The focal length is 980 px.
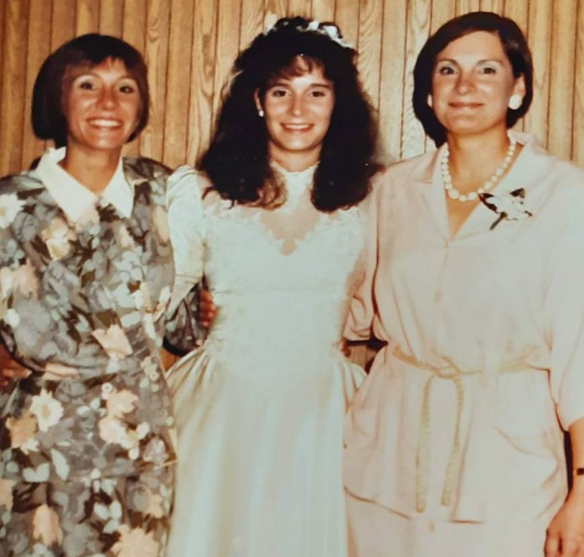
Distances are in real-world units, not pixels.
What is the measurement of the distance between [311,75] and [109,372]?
2.33ft

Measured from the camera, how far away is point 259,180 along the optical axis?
1.98 m

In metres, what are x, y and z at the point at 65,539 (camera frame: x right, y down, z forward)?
(-0.42, 0.48, 1.79)

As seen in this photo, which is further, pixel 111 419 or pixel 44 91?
pixel 44 91

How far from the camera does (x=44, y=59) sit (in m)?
2.18

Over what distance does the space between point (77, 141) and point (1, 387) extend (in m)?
0.50

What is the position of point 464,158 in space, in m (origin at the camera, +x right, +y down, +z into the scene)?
(0.34, -0.24, 1.93)

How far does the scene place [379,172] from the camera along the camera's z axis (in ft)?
6.70

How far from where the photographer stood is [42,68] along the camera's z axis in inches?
85.6

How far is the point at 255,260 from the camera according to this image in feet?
6.31

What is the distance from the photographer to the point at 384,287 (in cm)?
193

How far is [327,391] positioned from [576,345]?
481 millimetres

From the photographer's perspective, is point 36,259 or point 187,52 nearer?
point 36,259

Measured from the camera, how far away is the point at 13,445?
180 cm

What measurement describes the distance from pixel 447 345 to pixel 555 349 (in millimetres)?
196

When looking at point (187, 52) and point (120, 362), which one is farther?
point (187, 52)

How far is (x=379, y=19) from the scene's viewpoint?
2.13 metres

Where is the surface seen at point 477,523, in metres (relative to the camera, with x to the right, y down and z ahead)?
(0.34, 0.46, 1.82)

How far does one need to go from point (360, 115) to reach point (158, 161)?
0.44m

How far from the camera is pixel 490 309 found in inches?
71.7

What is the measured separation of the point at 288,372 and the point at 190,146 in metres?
0.59
